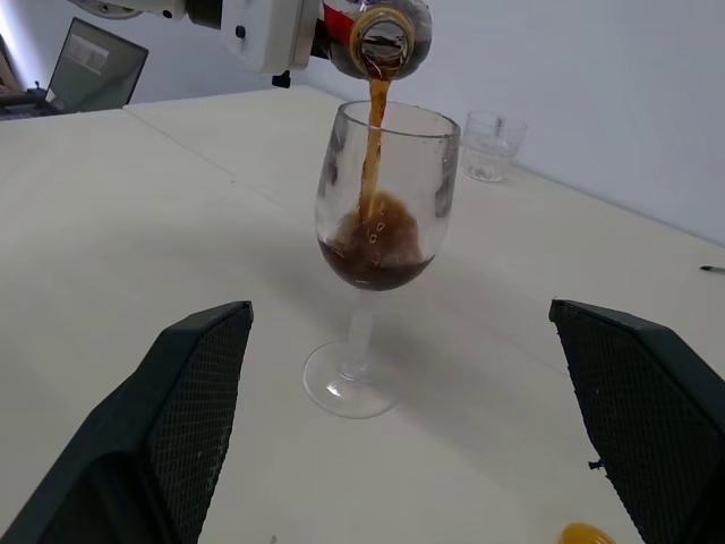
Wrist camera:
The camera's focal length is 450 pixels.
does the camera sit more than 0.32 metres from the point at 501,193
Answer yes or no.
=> yes
